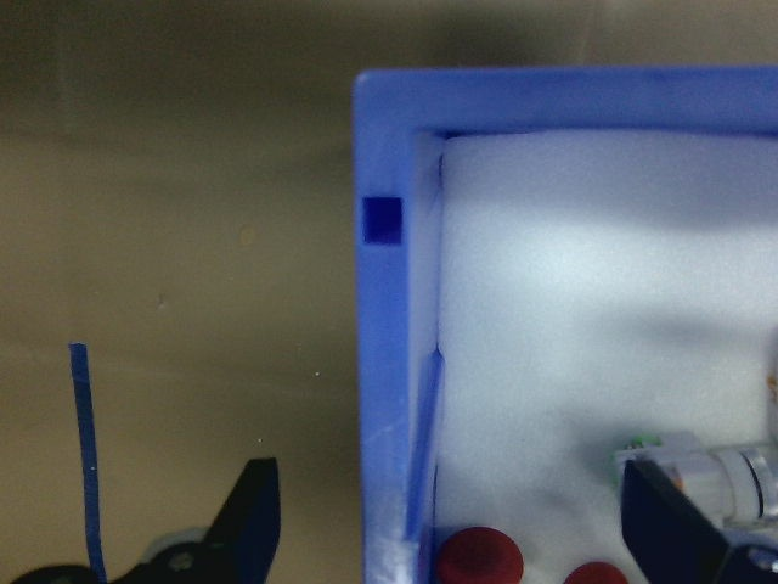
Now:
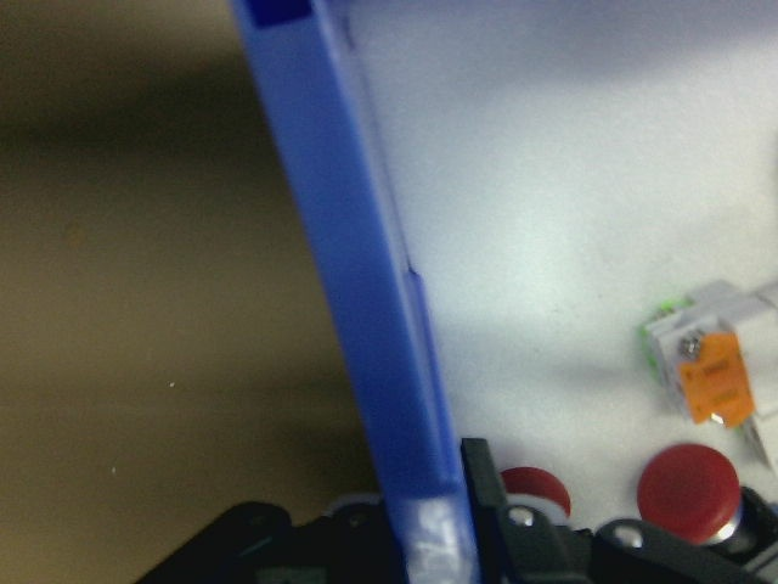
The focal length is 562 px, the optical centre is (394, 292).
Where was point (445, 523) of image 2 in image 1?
moved
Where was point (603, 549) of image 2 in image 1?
on the gripper
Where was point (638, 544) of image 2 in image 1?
on the gripper
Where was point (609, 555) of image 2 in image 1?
on the gripper
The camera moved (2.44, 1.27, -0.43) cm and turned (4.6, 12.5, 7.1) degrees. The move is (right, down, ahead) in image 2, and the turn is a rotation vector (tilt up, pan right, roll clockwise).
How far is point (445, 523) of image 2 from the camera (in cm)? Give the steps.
Match in image 1: it moved, so can't triangulate
Depth ≈ 11.7 cm
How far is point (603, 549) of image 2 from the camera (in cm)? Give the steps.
Match in image 1: it moves with the camera, so can't triangulate
Depth ≈ 10.1 cm
